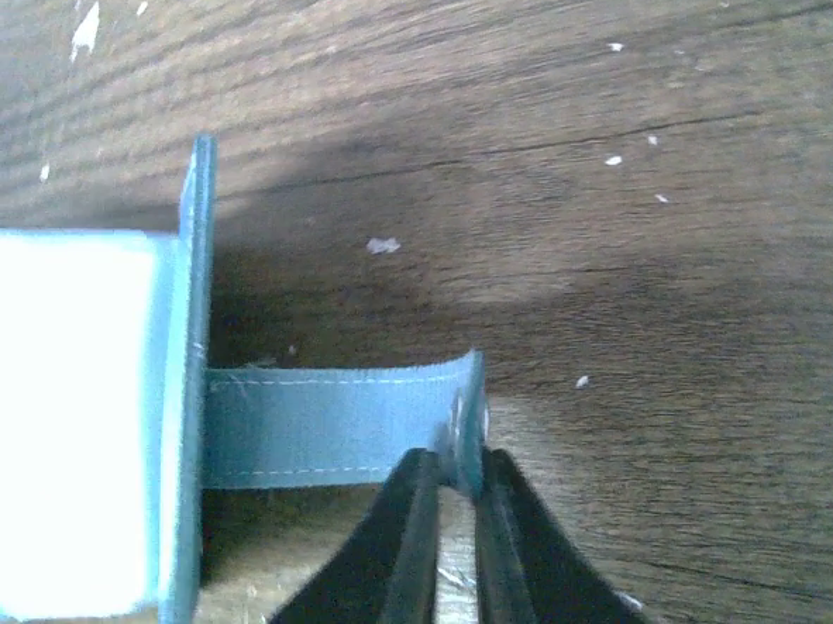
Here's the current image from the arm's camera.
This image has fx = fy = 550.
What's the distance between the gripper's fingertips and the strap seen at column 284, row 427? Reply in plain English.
Straight-line range from the fingertips to the strap seen at column 284, row 427: 5.6 cm.
